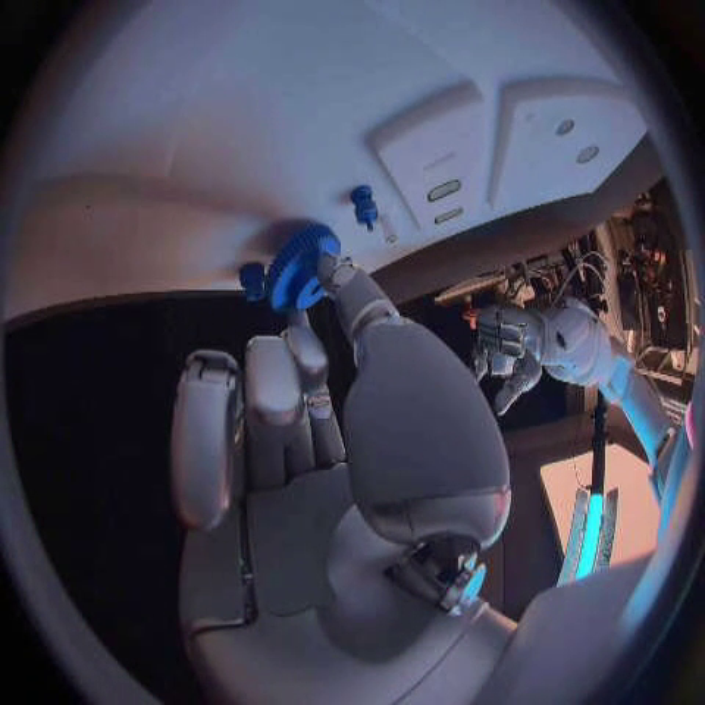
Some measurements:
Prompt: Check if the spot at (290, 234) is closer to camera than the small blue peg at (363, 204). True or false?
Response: False

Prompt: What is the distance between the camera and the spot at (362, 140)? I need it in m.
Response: Around 0.068 metres.

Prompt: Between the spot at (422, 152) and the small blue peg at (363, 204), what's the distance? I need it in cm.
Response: About 4.2 centimetres, straight-line.

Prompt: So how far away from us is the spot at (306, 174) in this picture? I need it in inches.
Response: It's about 3.1 inches away.

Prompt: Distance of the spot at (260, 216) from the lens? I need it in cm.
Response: 9.6 centimetres from the camera.

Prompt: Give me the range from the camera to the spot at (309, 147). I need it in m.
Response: It's about 0.065 metres away.

